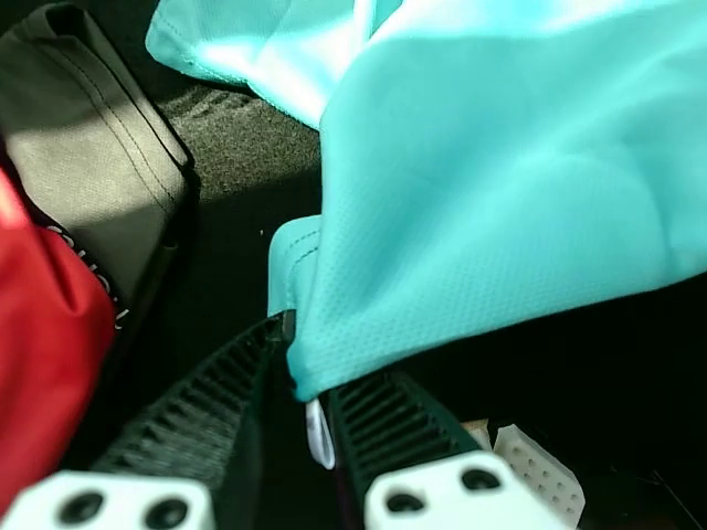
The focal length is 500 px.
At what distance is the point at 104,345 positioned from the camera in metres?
0.234

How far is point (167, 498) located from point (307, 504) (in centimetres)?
22.8

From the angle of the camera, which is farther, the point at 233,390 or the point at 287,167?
the point at 287,167

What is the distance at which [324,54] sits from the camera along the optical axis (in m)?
0.231

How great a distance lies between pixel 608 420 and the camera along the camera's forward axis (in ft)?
0.840

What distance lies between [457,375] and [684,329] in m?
0.111

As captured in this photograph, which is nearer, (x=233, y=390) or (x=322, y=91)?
(x=233, y=390)

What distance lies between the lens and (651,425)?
0.255m

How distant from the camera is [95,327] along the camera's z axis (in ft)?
0.746

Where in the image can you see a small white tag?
[318, 436]

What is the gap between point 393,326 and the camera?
0.118 metres

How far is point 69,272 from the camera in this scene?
0.739 ft

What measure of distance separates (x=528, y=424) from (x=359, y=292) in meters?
0.180

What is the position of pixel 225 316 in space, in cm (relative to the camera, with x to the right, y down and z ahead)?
(-6.0, 3.1, 26.3)

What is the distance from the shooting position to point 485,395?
0.850 ft

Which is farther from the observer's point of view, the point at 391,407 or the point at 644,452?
the point at 644,452

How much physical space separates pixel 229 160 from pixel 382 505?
0.659ft

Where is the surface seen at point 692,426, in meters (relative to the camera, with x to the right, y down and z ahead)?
(0.176, 0.085, 0.252)
